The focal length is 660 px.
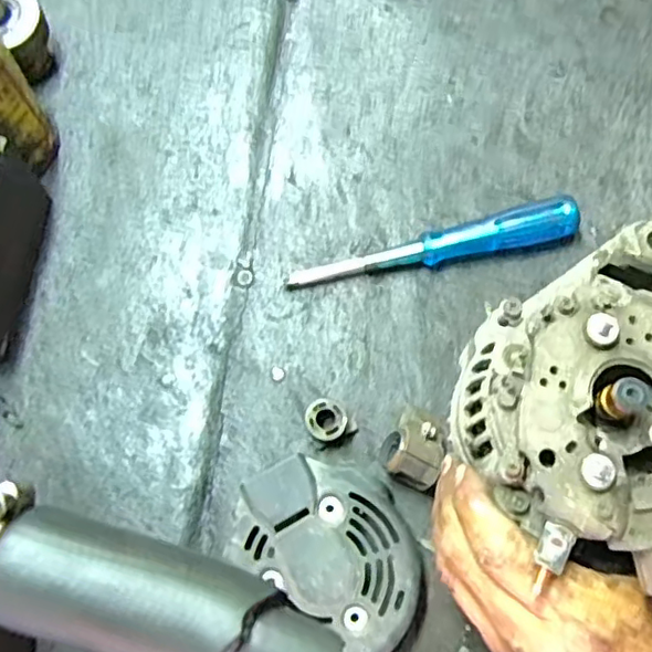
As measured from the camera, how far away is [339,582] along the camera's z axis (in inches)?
14.17

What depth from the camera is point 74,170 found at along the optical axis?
1.552 feet

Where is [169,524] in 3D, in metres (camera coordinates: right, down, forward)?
(-0.094, 0.119, 0.396)

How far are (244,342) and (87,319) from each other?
0.11 m

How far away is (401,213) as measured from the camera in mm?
460

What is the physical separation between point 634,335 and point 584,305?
0.96 inches

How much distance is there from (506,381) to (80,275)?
301 millimetres

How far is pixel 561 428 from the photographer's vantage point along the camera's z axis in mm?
270

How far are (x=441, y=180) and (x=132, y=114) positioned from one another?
0.762 feet

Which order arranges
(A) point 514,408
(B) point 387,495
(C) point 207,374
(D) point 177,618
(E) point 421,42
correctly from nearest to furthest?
(D) point 177,618, (A) point 514,408, (B) point 387,495, (C) point 207,374, (E) point 421,42

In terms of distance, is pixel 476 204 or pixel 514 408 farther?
pixel 476 204

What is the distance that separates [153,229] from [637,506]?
1.120 feet

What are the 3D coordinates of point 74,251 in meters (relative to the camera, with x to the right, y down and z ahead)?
(-0.173, -0.051, 0.454)

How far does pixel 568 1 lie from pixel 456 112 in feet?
0.42

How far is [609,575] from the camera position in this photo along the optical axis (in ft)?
0.91

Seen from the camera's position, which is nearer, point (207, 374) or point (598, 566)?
point (598, 566)

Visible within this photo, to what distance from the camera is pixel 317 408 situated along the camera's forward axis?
40.0cm

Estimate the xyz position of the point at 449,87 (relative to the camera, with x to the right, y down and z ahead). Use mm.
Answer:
(90, -175, 485)

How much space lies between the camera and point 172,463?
40.8cm

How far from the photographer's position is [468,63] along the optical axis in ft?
1.60

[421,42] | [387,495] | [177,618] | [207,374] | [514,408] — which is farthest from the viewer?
[421,42]

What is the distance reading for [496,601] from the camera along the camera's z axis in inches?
11.20

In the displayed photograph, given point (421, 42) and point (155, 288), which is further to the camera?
point (421, 42)
